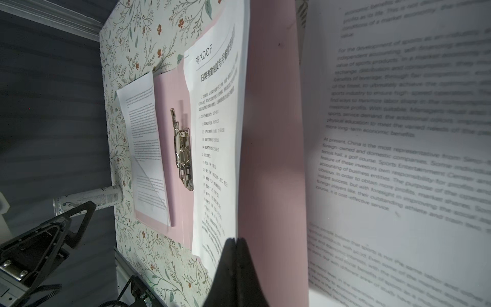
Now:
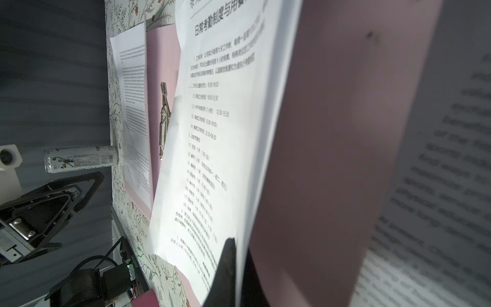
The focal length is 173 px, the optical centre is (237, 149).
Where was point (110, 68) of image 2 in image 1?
[109, 117]
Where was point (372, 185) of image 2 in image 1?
[315, 124]
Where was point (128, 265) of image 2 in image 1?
[144, 299]
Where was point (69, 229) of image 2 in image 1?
[73, 284]
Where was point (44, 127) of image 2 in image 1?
[47, 180]
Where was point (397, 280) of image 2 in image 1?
[340, 169]
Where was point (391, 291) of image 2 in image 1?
[340, 178]
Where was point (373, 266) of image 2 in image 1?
[328, 169]
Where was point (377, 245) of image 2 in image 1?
[327, 155]
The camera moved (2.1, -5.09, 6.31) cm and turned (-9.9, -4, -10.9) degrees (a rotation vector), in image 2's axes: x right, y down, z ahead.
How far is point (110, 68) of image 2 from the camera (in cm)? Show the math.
Same point in image 1: (109, 117)
Lens distortion: small, but non-square pixels can throw off triangulation
Estimated depth ≈ 48.9 cm
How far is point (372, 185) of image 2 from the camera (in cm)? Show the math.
Same point in image 1: (315, 124)
Lens distortion: small
Corrected for the turn = (315, 124) rotated by (9.9, 4, 10.9) degrees = (340, 109)
Parallax in y = 109 - 185 = -76 px
Pixels from centre = 109 - 149 = -40 px
Depth = (focal length · move down - pixels from centre · move ahead) / parallax = (173 · (-5.09) - (-40) · 6.31) / (-76) = (-880.57 - (-252.4)) / (-76) = -628.17 / (-76) = 8.3 cm
